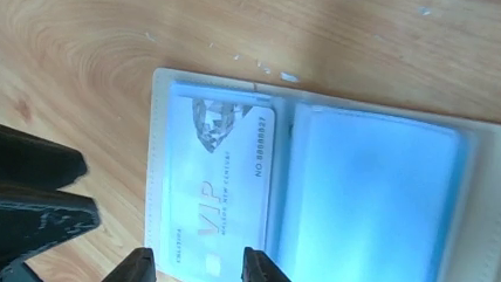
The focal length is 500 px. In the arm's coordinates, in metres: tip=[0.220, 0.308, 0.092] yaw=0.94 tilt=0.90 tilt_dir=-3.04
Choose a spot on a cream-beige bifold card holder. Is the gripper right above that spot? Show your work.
Cream-beige bifold card holder: pixel (365, 190)
Spot straight below the gripper: (301, 208)
Gap right in the picture ≈ 0.027 m
Gap up in the picture ≈ 0.011 m
Picture right, in the arm's axes = (cos(yaw), sin(yaw)) = (cos(0.94), sin(0.94)) = (0.590, 0.808)
Picture up, in the arm's axes = (-sin(yaw), cos(yaw)) = (-0.808, 0.590)
Move = gap right * picture right + gap up * picture up = 0.027 * (0.590, 0.808) + 0.011 * (-0.808, 0.590) = (0.007, 0.028) m
New position = tip + move = (0.220, 0.308) + (0.007, 0.028) = (0.227, 0.336) m
Length of the move = sqrt(0.007^2 + 0.028^2) = 0.029 m
Lined up (within 0.02 m)? 0.029 >= 0.02, so no
